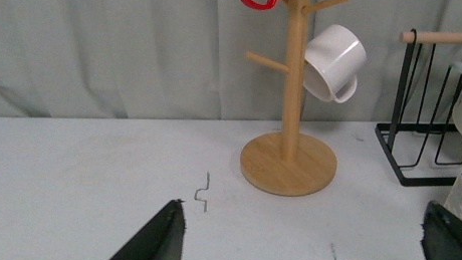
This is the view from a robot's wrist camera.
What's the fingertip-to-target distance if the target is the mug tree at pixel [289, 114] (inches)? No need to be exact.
Approx. 15 in.
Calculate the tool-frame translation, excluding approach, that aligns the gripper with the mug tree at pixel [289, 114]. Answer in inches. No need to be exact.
Right: 1 in and down: 7 in.
